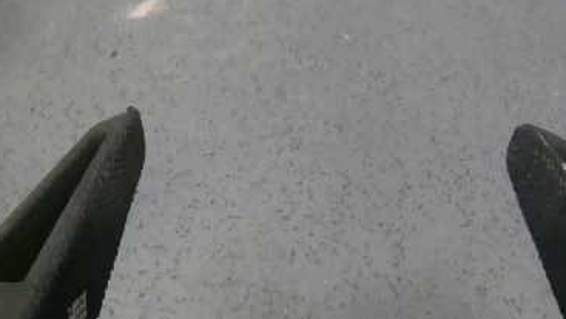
I'd like the distance from the camera to the spot at column 528, row 159. Give it in metres. Number only.
=> 0.114
I'd like the distance from the camera to the spot at column 548, row 39. Give it in metres. Number only.
=> 0.446
I'd like the distance from the camera to the spot at column 390, row 122. Give it in metres. Number only.
=> 0.373
I'd like the distance from the camera to the spot at column 488, row 26. Give it in metres. Number only.
=> 0.461
